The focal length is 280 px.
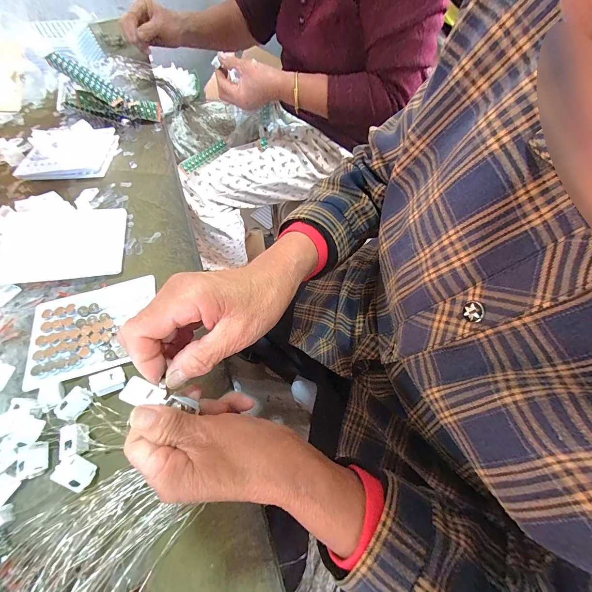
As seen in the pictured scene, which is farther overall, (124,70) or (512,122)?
(124,70)

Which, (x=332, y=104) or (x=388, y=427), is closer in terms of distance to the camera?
(x=388, y=427)

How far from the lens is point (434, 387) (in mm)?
204

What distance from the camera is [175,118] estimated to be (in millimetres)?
624

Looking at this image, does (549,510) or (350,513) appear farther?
(350,513)

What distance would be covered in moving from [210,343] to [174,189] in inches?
11.67

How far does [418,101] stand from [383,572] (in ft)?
1.186

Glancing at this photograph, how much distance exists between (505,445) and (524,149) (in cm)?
16.9

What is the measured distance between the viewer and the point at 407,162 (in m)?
0.231

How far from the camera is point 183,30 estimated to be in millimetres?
593

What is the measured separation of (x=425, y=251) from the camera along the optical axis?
0.216 meters

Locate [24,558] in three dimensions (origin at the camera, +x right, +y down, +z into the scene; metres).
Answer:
(-0.191, 0.185, 0.199)

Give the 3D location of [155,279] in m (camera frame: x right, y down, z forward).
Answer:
(-0.165, -0.020, 0.331)

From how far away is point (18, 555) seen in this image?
0.661 feet

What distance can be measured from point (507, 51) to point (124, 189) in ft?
1.479

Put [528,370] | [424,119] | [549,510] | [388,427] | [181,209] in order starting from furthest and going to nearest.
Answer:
1. [181,209]
2. [388,427]
3. [424,119]
4. [528,370]
5. [549,510]

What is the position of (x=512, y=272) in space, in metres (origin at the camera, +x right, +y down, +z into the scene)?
(0.135, -0.014, 0.176)

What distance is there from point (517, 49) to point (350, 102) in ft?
1.260

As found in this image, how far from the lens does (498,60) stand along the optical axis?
17.3 centimetres

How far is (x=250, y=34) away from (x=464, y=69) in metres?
0.730

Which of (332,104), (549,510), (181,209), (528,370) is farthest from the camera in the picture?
(332,104)

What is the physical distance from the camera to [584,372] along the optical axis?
15.0 centimetres

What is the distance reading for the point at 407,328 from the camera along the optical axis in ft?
0.771
